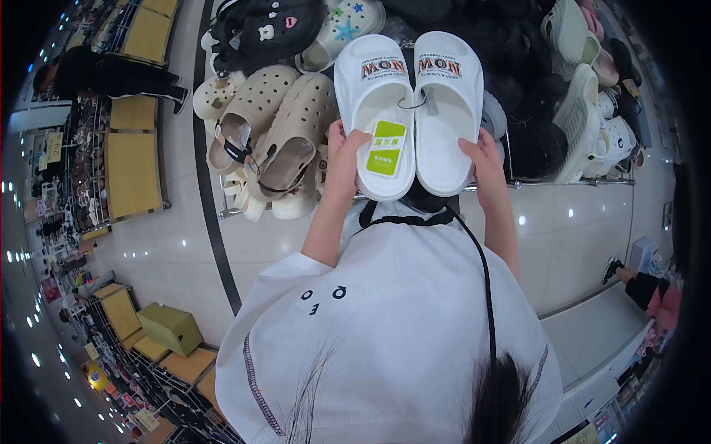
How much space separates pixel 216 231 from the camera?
1635 millimetres

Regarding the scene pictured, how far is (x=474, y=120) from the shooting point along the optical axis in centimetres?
23.8

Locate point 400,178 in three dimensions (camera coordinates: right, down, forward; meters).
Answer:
(0.079, -0.062, 0.298)

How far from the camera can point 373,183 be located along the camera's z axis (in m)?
0.300

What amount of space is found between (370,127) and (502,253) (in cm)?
26.0

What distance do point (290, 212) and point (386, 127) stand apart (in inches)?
10.90

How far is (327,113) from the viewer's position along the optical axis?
417 millimetres

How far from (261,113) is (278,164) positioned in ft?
0.369

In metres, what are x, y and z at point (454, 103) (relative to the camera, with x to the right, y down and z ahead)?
(0.164, -0.176, 0.270)

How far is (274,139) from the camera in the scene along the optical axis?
0.398 m

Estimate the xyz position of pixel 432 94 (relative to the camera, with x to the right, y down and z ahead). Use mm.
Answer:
(132, -189, 276)

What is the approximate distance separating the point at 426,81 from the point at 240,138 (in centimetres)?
38.3

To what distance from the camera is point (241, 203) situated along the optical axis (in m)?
0.503

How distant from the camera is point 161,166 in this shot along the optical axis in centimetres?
158.3

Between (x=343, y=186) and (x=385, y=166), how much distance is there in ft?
0.207

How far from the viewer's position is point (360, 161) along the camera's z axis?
0.302 meters

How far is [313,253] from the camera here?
0.335 metres

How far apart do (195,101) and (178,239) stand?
1849 mm
